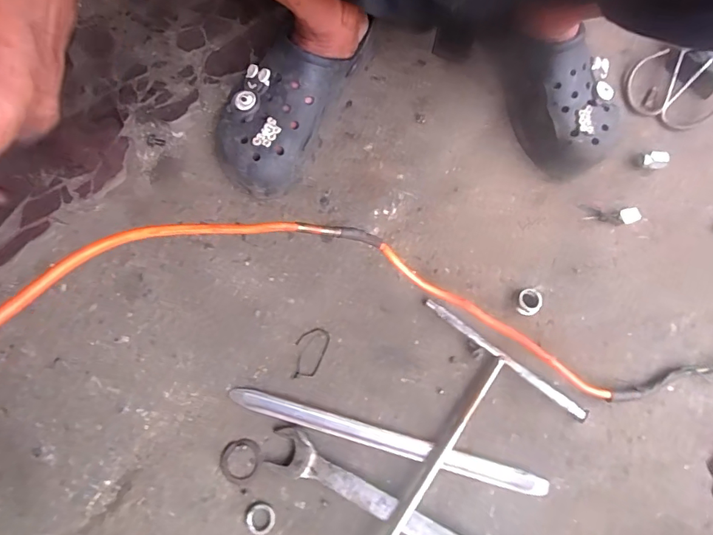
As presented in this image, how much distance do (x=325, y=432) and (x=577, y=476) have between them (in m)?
0.225

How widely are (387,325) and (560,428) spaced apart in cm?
18.1

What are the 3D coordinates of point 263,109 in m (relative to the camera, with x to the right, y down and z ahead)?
(-0.089, -0.152, 0.417)

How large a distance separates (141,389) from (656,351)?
0.489 metres

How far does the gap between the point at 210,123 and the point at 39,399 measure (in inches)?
11.98

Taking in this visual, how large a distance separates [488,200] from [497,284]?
9.3 cm

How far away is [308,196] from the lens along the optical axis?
466 millimetres

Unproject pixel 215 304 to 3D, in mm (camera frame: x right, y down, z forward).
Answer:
(-137, 34, 443)

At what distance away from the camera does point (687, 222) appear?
19.35 inches

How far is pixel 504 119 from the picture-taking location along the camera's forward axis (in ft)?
1.656

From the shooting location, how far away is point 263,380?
1.453 ft

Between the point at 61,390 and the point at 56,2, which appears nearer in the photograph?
the point at 56,2

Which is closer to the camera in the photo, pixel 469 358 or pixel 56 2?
pixel 56 2

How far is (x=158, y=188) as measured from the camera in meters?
0.458

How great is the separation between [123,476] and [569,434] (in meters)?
0.404

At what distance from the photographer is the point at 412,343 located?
0.454 m

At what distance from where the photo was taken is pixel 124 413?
16.61 inches

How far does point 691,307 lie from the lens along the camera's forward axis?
0.468m

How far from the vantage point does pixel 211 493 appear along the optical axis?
16.81 inches

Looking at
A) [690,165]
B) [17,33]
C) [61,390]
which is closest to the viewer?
[17,33]

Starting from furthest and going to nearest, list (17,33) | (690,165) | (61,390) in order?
(690,165), (61,390), (17,33)

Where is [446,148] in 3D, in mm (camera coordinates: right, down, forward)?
(99, -134, 494)

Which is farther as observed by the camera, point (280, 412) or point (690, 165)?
point (690, 165)
